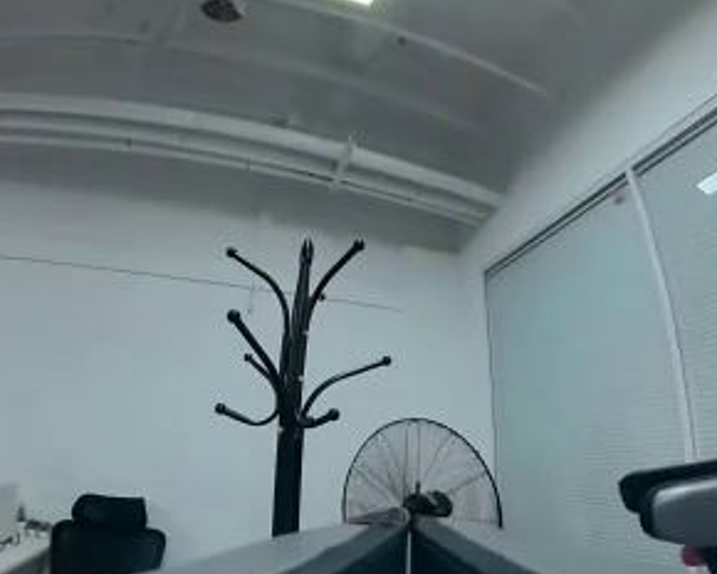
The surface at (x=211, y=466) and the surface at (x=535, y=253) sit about 2.0 m from each other.
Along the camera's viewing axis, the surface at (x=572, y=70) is 1.8 m out.
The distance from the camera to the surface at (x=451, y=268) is 2.5 m.
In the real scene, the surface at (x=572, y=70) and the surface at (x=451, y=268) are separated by 1.4 m, point to point.
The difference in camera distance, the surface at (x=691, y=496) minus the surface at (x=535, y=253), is -1.7 m.
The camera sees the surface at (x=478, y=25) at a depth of 2.0 m.
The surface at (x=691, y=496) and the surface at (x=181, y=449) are 2.0 m apart.
